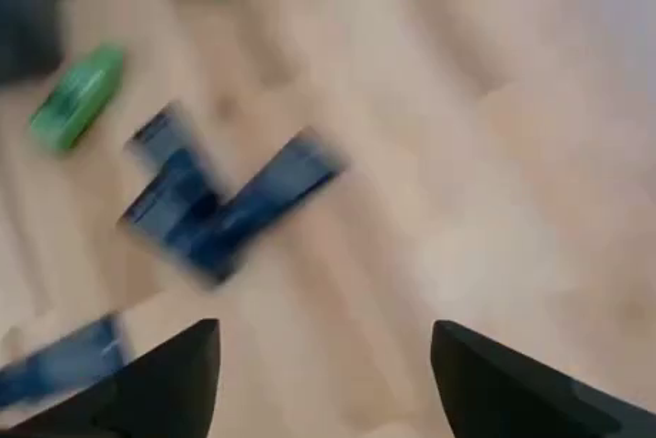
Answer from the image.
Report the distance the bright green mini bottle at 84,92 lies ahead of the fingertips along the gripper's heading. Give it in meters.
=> 0.302 meters.
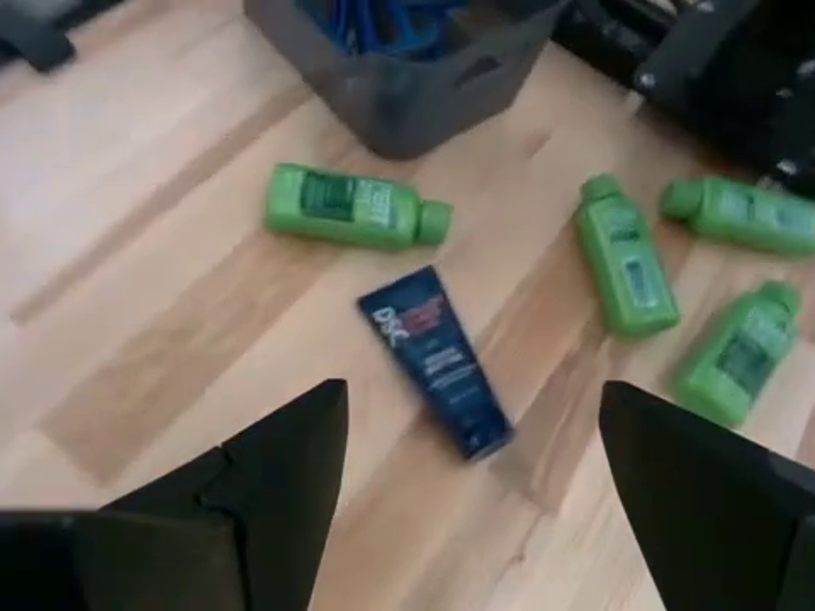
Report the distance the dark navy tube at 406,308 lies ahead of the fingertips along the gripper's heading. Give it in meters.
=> 0.188 meters.
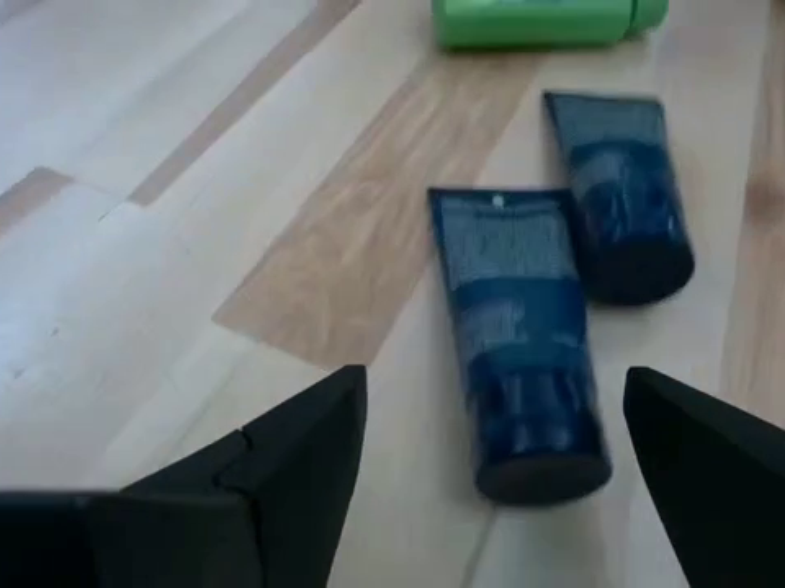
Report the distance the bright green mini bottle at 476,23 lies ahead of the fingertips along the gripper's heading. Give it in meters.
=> 0.141 meters.
